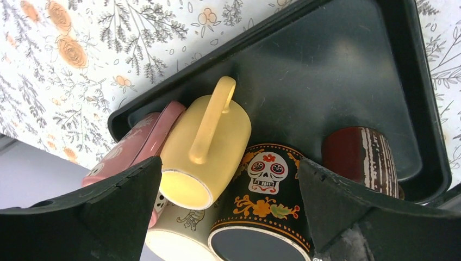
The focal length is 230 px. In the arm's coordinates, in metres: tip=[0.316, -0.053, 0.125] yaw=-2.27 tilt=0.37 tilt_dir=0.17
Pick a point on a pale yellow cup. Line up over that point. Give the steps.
Pale yellow cup: at (205, 143)
Where the gripper would land: (261, 86)
Error right in the image ≈ -0.030 m
Error up in the image ≈ -0.019 m
Image right, in the arm's axes = (cos(yaw), sin(yaw)) = (cos(-2.27), sin(-2.27)) = (-0.644, -0.765)
Image up, in the arm's axes = (-sin(yaw), cos(yaw)) = (0.765, -0.644)
Move = error right · image right + error up · image up = -0.030 · (-0.644, -0.765) + (-0.019) · (0.765, -0.644) = (0.005, 0.035) m
Goal = tip + move = (0.316, -0.053) + (0.005, 0.035) = (0.321, -0.018) m
Length of the move = √(0.005² + 0.035²) = 0.035 m
Already lined up (within 0.02 m)? 0.035 ≥ 0.02, so no
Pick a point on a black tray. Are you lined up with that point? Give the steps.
Black tray: at (327, 64)
Where the gripper would land: (261, 86)
Error right in the image ≈ 0.056 m
Error up in the image ≈ 0.029 m
Image right, in the arm's axes = (cos(yaw), sin(yaw)) = (cos(-2.27), sin(-2.27)) = (-0.644, -0.765)
Image up, in the arm's axes = (-sin(yaw), cos(yaw)) = (0.765, -0.644)
Move = error right · image right + error up · image up = 0.056 · (-0.644, -0.765) + 0.029 · (0.765, -0.644) = (-0.014, -0.062) m
Goal = tip + move = (0.316, -0.053) + (-0.014, -0.062) = (0.302, -0.115) m
Length of the move = √((-0.014)² + (-0.062)²) = 0.064 m
Lined up (within 0.02 m)? 0.064 ≥ 0.02, so no
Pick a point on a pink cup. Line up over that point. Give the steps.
Pink cup: at (139, 145)
Where the gripper would land: (261, 86)
Error right in the image ≈ -0.109 m
Error up in the image ≈ -0.049 m
Image right, in the arm's axes = (cos(yaw), sin(yaw)) = (cos(-2.27), sin(-2.27)) = (-0.644, -0.765)
Image up, in the arm's axes = (-sin(yaw), cos(yaw)) = (0.765, -0.644)
Move = error right · image right + error up · image up = -0.109 · (-0.644, -0.765) + (-0.049) · (0.765, -0.644) = (0.033, 0.115) m
Goal = tip + move = (0.316, -0.053) + (0.033, 0.115) = (0.349, 0.062) m
Length of the move = √(0.033² + 0.115²) = 0.120 m
Already lined up (within 0.02 m)? 0.120 ≥ 0.02, so no
